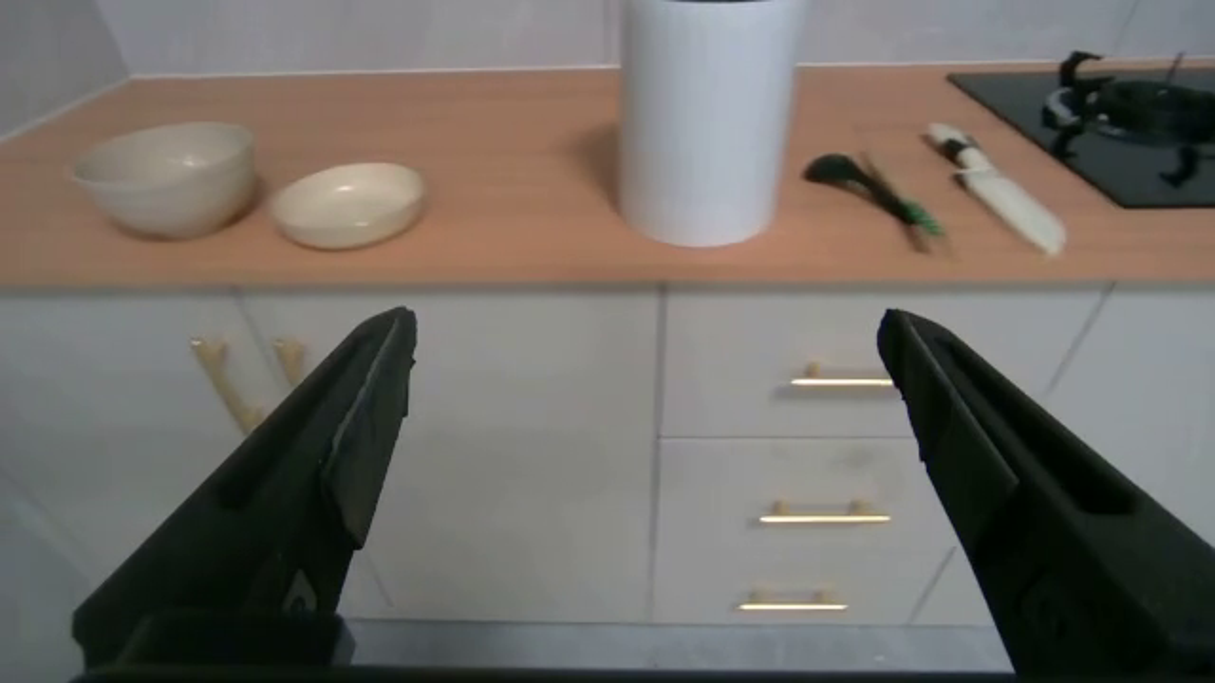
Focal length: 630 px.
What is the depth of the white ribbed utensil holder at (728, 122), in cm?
49.6
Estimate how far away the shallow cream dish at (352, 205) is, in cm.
54.7
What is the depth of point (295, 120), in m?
0.787
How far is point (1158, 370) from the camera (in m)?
0.594
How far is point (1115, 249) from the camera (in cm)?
52.5
